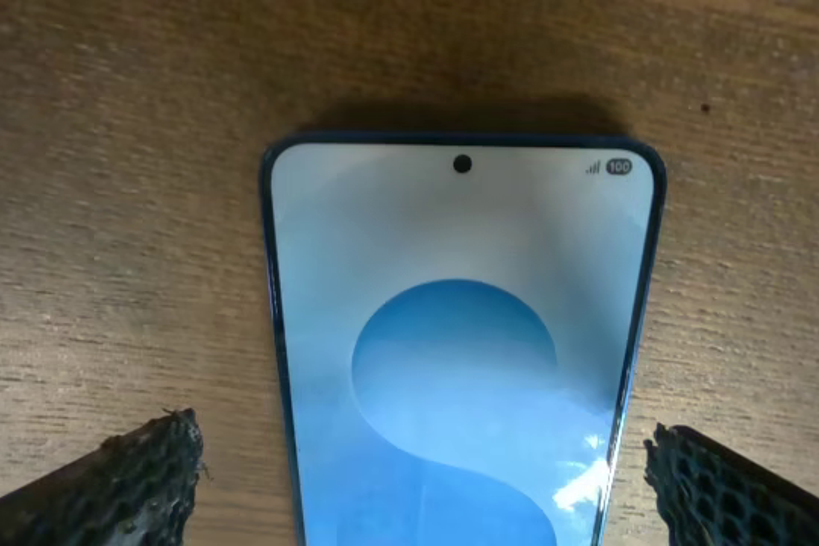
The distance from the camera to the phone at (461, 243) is ten centimetres.
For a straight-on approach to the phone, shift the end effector one centimetre to the right and three centimetres up.
